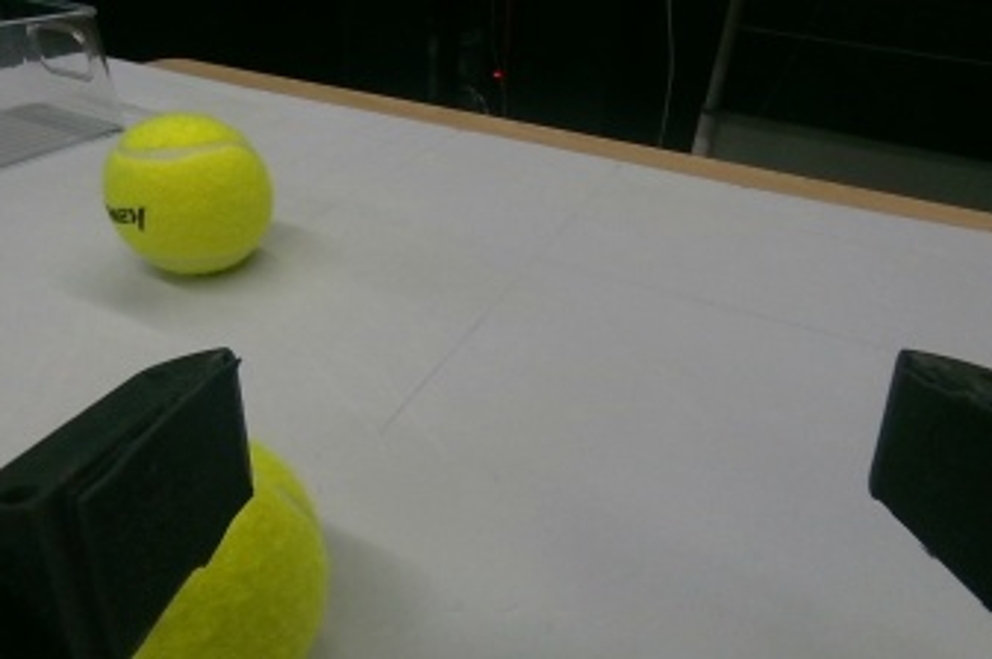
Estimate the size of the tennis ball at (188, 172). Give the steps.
True size ≈ 6.2 cm
Edges: (188, 113), (188, 272)
Size in the image = 272 - 113 = 159 px
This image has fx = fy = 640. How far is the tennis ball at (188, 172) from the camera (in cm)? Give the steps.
Depth = focal length × true size / size in the image = 640 × 6.2 / 159 = 25.0 cm
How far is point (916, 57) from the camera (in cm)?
124.1
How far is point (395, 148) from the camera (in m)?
0.417
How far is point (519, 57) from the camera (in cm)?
172.1
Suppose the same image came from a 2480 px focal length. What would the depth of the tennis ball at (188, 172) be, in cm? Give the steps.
Depth = focal length × true size / size in the image = 2480 × 6.2 / 159 = 96.7 cm
